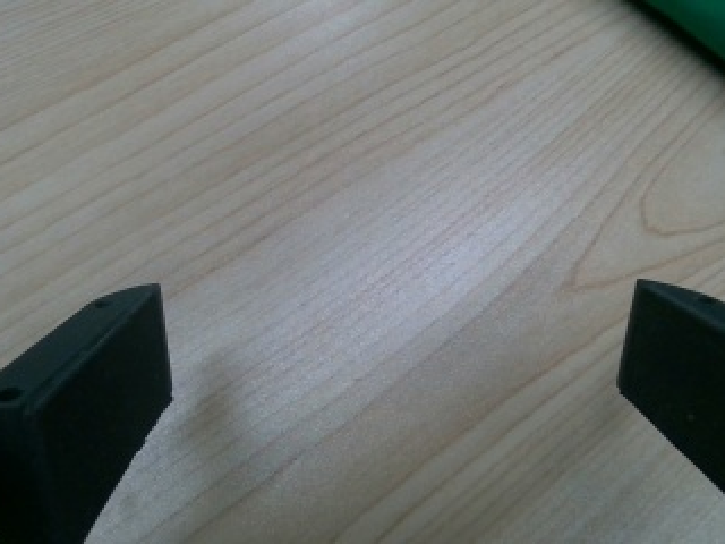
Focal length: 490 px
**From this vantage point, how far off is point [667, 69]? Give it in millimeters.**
Roughly 155 mm from the viewpoint.

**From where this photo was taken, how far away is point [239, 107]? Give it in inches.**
Roughly 5.6 in from the viewpoint.

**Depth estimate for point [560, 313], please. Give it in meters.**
Close to 0.123 m.

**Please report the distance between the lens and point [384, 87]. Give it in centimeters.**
It's about 14.8 cm away.

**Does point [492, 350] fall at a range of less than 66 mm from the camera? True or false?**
False.

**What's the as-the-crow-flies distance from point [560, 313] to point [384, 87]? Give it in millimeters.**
Around 82 mm, point to point.

